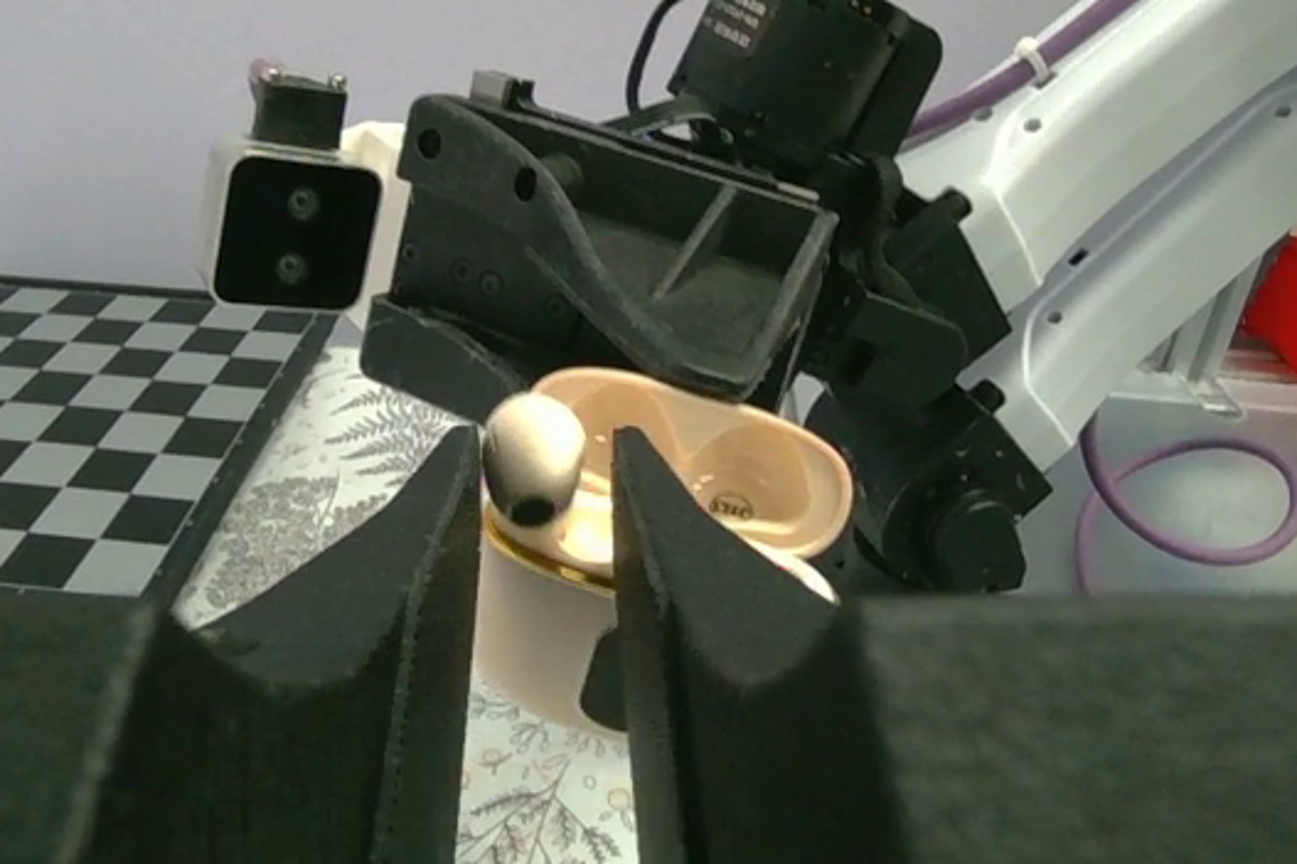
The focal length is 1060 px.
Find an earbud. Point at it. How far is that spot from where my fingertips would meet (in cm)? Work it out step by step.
Where the fingertips would meet: pixel (550, 440), depth ≈ 14.9 cm
Earbud: pixel (535, 444), depth ≈ 14.2 cm
Forward = object depth - fingertip depth = 14.2 - 14.9 = -0.7 cm
Right of the fingertips ≈ -0.2 cm
Down from the fingertips ≈ 0.0 cm
Straight-line distance = sqrt(forward^2 + right^2 + down^2) = sqrt((-0.7)^2 + (-0.2)^2 + 0.0^2) = 0.7 cm
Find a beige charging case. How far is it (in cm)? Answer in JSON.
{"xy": [766, 478], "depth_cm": 16.8}
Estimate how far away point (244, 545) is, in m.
0.540
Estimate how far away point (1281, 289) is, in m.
0.749
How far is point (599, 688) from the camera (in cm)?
15.0
